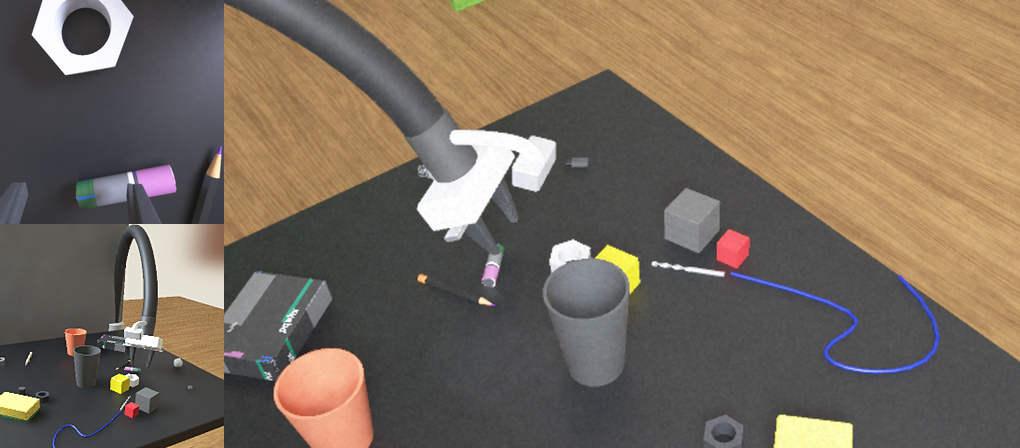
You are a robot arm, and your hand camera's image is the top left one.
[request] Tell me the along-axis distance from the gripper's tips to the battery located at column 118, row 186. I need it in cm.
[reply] 1.2 centimeters
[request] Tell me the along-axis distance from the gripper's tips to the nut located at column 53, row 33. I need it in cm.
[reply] 3.5 centimeters
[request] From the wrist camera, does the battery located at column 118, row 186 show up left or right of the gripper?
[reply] Right
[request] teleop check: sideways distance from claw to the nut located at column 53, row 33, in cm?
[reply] 1.0 centimeters left
